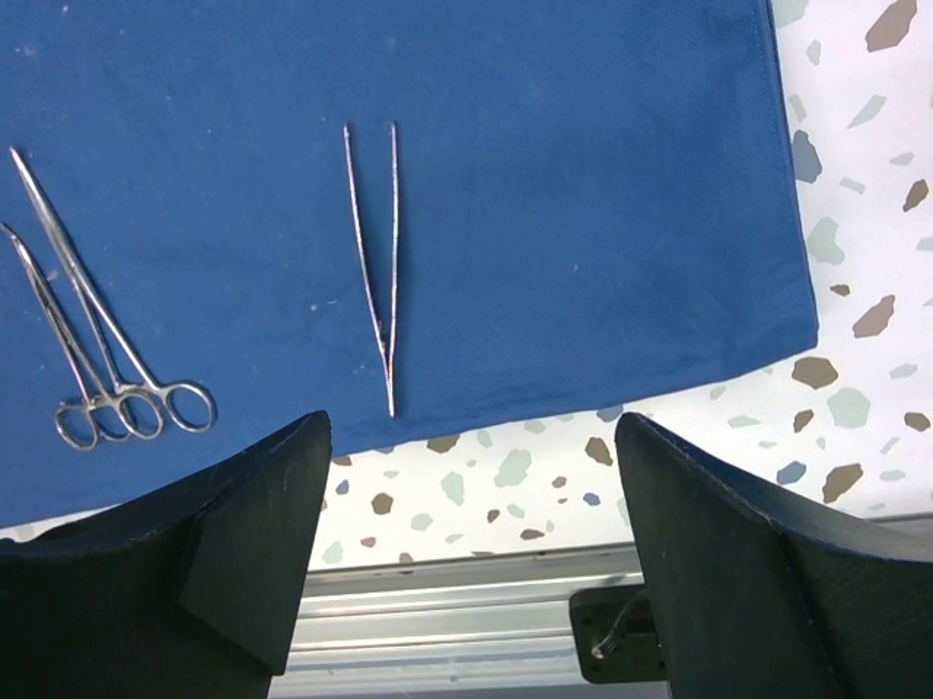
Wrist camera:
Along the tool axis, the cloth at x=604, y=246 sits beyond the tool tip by 11.2 centimetres.
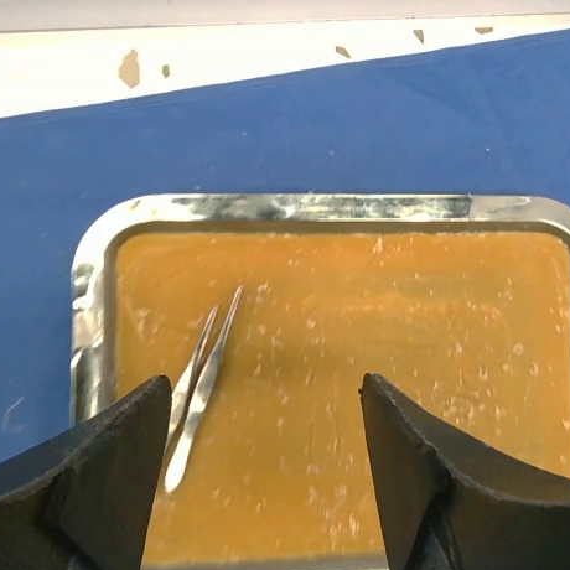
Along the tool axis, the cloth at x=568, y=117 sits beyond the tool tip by 15.8 centimetres.
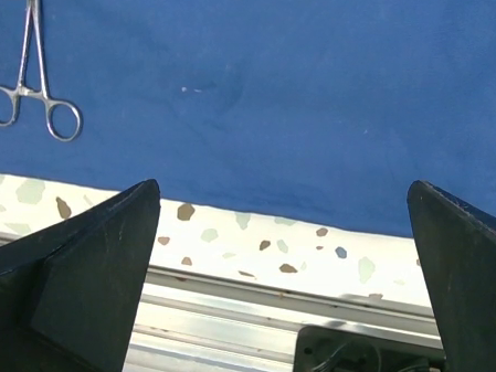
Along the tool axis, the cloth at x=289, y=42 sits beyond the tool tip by 14.4 centimetres.
